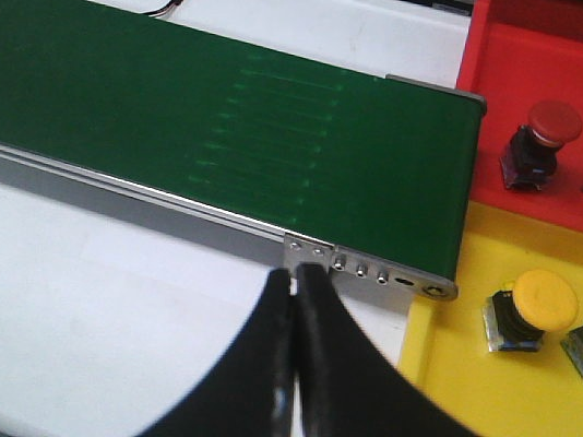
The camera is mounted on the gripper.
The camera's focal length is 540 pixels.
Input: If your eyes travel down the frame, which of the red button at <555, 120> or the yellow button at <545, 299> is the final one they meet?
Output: the yellow button
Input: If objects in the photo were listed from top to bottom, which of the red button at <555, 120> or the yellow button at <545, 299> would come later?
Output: the yellow button
